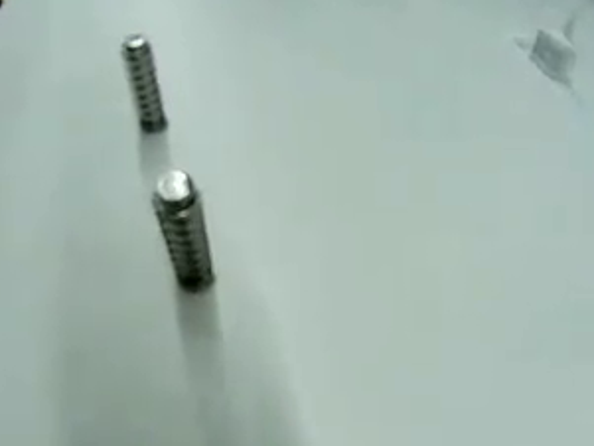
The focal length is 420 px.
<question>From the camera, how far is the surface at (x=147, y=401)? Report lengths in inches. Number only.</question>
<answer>5</answer>
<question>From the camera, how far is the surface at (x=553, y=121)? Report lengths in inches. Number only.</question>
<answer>11</answer>
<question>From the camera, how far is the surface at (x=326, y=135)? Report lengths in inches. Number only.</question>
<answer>9</answer>
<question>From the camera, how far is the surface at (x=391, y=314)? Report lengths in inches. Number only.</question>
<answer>7</answer>
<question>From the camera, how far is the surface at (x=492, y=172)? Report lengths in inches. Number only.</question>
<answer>9</answer>
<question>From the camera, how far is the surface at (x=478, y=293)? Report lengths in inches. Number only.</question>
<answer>7</answer>
